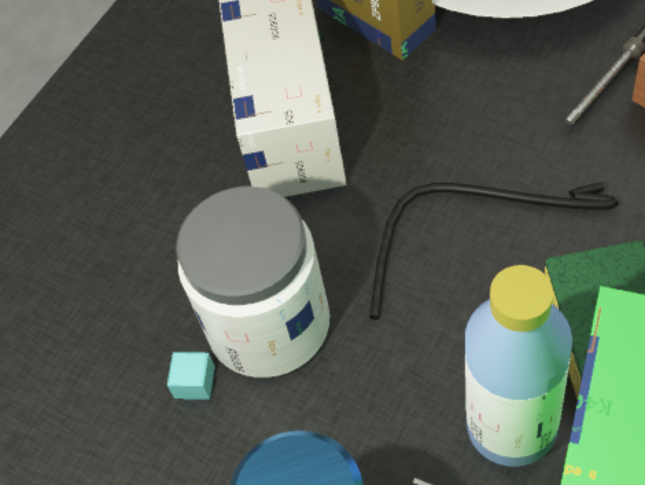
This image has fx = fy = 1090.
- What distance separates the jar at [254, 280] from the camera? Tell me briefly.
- Close to 61.0 cm.
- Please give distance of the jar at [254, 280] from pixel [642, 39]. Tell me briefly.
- Looks like 36.6 cm.
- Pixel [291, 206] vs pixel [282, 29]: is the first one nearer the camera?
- Yes
